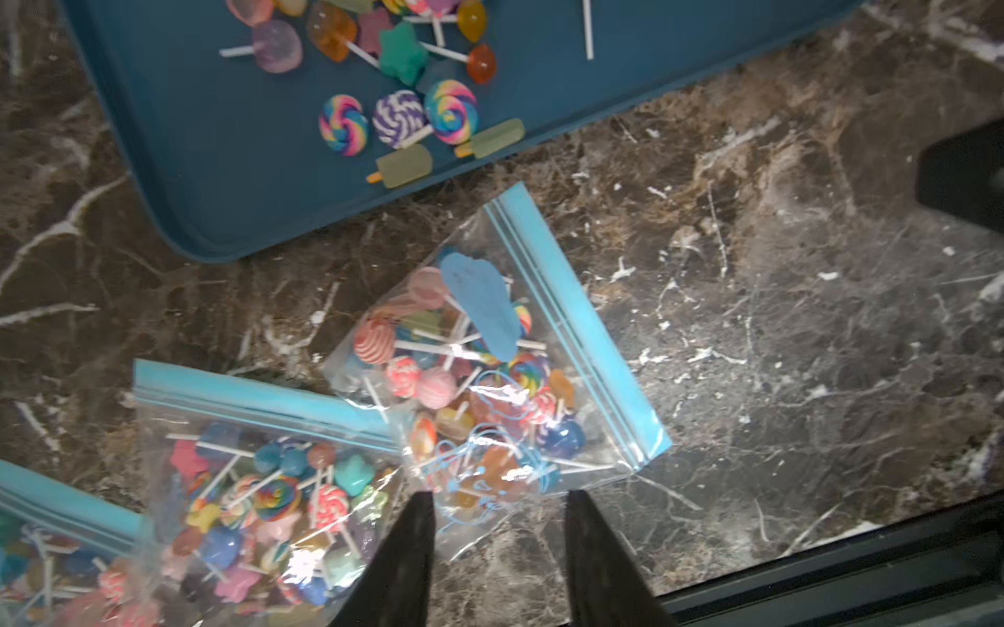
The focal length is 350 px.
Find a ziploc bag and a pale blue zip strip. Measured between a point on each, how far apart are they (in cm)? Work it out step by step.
Ziploc bag: at (486, 362), depth: about 17.7 cm
Pale blue zip strip: at (514, 207), depth: about 18.7 cm
Offset in the image plane: about 7.7 cm
Depth offset = 18.7 - 17.7 = 1.0 cm
Distance = sqrt(offset in the image plane^2 + depth offset^2) = sqrt(7.7^2 + 1.0^2) = 7.8 cm
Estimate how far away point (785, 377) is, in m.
0.192
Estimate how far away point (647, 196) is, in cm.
18.2
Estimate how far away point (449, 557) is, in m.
0.223
